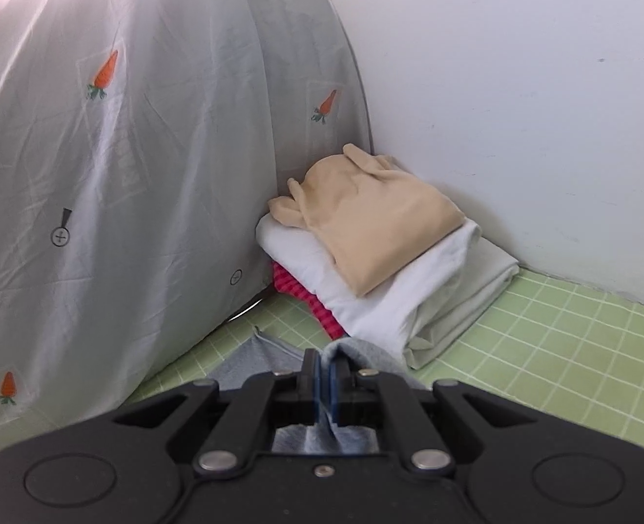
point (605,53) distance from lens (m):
0.236
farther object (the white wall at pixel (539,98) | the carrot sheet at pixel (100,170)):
carrot sheet
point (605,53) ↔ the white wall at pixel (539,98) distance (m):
0.106
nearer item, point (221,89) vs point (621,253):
point (621,253)
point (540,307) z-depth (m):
0.405
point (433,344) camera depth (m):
0.407
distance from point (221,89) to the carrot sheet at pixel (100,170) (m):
0.199
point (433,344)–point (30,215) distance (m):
0.544
